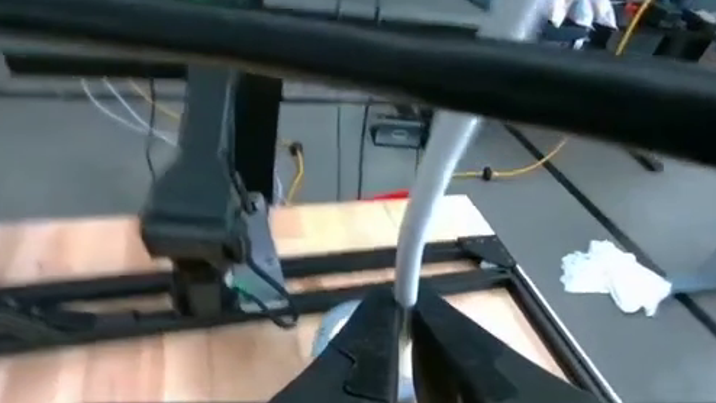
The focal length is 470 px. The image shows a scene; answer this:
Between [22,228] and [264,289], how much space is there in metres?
0.303

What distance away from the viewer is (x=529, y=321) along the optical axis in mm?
555

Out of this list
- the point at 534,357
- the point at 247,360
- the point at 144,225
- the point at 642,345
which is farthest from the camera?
the point at 642,345

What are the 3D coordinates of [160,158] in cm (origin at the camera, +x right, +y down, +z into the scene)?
(-82.2, -17.6, 195.8)

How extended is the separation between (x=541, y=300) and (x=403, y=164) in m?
1.771

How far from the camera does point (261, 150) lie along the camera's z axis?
838 mm

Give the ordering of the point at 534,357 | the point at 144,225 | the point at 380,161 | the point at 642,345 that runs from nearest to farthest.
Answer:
the point at 144,225 < the point at 534,357 < the point at 642,345 < the point at 380,161

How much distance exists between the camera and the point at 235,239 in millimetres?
407

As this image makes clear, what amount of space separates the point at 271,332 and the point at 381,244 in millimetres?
200

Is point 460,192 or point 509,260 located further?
point 460,192

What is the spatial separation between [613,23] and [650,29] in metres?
0.314

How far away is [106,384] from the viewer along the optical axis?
16.21 inches

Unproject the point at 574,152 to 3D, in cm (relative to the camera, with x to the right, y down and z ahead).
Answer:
(127.4, -28.3, 275.7)

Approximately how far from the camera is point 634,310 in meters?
1.755

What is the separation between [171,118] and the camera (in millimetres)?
2226

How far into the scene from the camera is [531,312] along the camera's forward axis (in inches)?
22.00

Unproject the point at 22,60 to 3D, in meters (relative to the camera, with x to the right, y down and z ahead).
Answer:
(-0.444, -0.187, 0.626)

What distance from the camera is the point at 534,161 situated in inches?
101.04

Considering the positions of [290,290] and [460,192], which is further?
[460,192]

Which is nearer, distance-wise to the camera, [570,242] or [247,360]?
[247,360]

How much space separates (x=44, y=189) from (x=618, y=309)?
2181mm

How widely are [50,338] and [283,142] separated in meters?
1.922

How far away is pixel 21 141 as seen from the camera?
1.898 meters
